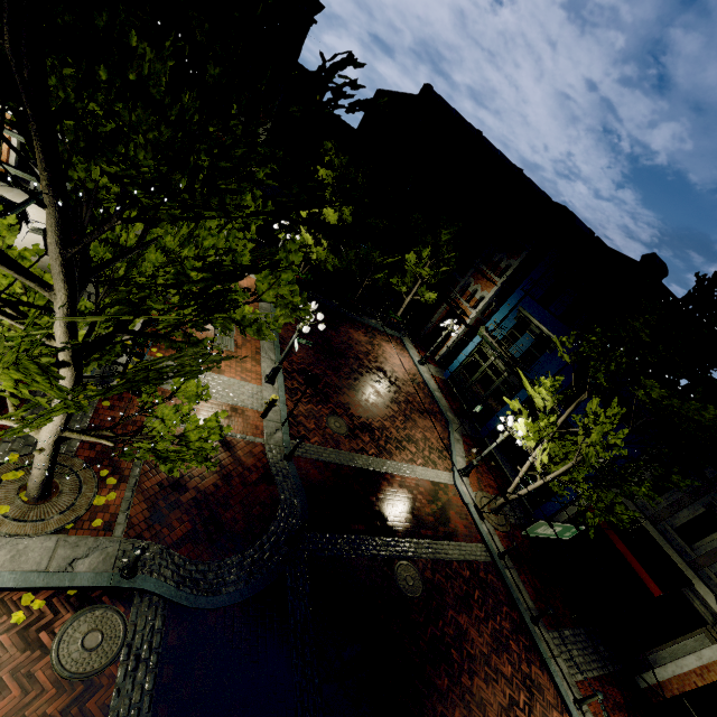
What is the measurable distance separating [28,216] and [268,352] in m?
9.90

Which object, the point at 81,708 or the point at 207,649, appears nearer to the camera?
the point at 81,708

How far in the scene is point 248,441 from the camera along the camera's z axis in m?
10.8

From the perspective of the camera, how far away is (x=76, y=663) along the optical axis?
18.7ft

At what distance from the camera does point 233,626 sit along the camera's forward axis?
23.6ft

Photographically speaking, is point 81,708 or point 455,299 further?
point 455,299

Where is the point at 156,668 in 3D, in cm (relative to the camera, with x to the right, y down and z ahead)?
(-347, 532, 616)

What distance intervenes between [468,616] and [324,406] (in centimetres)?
829

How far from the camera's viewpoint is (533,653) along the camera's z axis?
35.3 feet

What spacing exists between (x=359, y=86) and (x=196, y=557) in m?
8.93

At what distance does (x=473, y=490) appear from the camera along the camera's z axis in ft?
50.8

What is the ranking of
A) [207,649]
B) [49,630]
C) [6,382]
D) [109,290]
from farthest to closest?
[207,649], [49,630], [109,290], [6,382]

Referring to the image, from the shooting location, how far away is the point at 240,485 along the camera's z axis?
9586 millimetres

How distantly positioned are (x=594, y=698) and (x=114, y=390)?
14.0 metres

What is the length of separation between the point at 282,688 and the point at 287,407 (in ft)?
25.8

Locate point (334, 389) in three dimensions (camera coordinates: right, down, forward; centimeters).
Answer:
(-106, 136, 1580)

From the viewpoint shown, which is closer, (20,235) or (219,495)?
(219,495)

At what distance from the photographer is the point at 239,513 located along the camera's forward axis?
9055 mm

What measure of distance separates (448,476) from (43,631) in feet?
43.3

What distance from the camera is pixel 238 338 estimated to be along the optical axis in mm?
14539

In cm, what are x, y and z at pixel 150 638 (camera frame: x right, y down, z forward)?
(-372, 500, 641)

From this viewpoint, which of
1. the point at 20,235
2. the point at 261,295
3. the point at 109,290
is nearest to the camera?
the point at 261,295

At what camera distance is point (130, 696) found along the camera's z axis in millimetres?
5758
